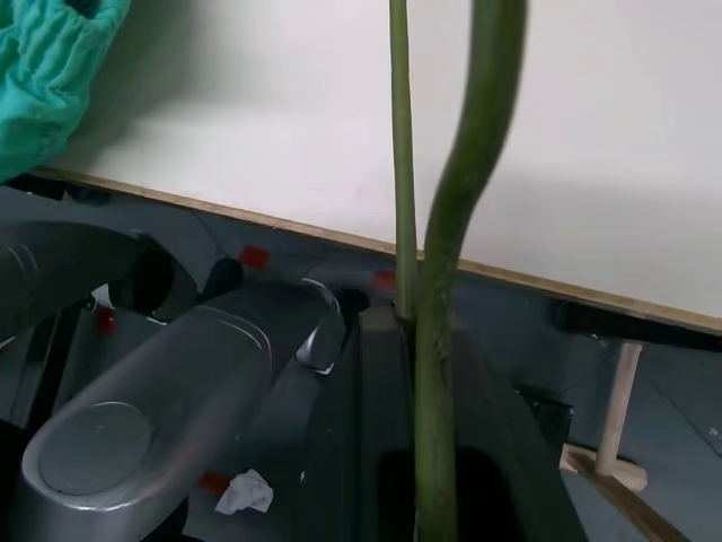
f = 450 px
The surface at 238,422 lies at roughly 311 millimetres from the camera.
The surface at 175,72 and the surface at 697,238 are 163 millimetres apart.
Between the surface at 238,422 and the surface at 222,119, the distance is 234 millimetres.
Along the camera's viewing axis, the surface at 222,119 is 140 millimetres out.
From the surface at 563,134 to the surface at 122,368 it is 286 millimetres.
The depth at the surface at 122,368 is 289 millimetres.
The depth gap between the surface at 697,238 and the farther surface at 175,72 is 21 millimetres.
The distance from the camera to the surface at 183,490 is 260 millimetres.
